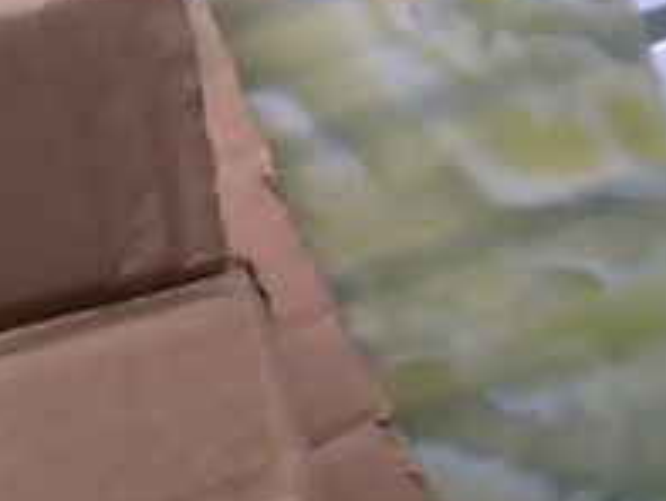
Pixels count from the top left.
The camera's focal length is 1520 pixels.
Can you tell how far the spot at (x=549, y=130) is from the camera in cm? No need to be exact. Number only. 42
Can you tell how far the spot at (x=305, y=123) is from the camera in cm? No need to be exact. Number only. 41
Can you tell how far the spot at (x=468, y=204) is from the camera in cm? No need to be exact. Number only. 42
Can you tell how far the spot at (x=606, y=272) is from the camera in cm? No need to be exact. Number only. 42
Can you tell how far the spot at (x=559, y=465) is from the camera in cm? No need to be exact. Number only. 42
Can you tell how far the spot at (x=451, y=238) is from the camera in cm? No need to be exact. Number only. 41
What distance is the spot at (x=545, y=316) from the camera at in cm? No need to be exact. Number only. 42
